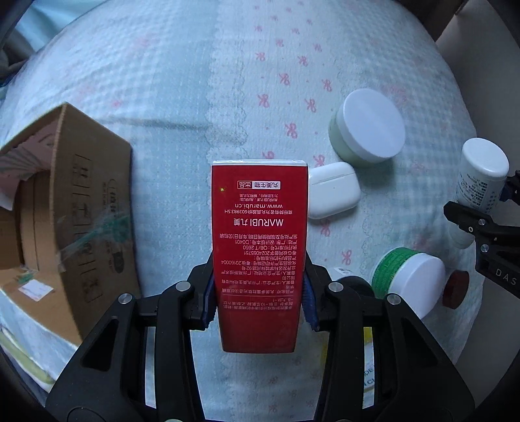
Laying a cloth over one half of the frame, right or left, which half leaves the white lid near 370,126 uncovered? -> left
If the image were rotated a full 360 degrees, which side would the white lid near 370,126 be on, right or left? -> right
